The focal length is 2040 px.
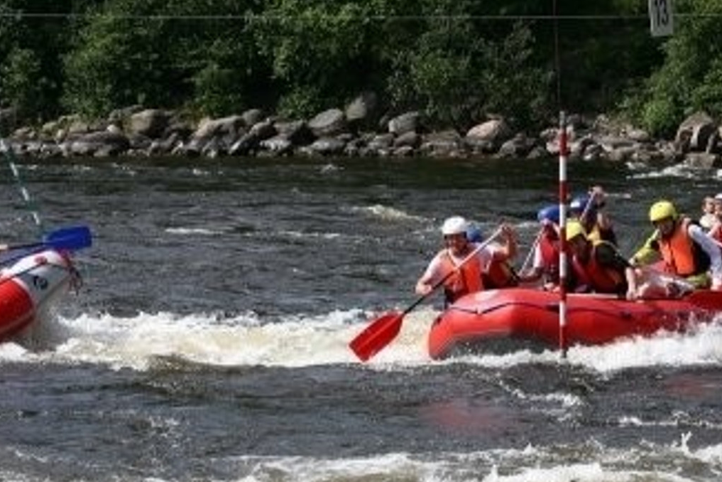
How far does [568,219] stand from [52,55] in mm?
29398

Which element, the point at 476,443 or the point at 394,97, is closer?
the point at 476,443

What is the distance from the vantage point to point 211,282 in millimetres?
21371

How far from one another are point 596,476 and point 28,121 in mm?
32861

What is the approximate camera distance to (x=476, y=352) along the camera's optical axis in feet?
52.7

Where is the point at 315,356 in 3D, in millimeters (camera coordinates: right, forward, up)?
(-370, 16598, -939)

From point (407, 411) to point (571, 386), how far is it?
56.7 inches

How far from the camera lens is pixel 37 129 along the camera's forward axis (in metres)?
42.7

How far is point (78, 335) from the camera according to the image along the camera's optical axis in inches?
701

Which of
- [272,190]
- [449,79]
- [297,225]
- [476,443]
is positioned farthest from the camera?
[449,79]

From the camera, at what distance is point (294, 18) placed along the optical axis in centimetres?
4080

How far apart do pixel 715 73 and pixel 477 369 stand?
22151 mm

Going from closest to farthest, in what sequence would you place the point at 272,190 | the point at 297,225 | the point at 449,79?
the point at 297,225 < the point at 272,190 < the point at 449,79

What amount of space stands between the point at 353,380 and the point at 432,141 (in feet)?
75.3

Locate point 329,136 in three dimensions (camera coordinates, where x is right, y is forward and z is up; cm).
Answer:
(-61, 3908, 200)

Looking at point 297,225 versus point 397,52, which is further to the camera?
point 397,52

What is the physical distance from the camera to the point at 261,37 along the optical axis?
41.8 meters

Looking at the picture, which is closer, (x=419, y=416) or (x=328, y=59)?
(x=419, y=416)

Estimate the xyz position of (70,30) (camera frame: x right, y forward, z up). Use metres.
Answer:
(-6.39, 44.77, 4.61)

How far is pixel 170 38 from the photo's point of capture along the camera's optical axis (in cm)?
4320

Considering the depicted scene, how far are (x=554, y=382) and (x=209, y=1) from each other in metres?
29.1

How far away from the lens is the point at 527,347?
52.4 feet

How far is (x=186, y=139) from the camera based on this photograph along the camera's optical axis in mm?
40040
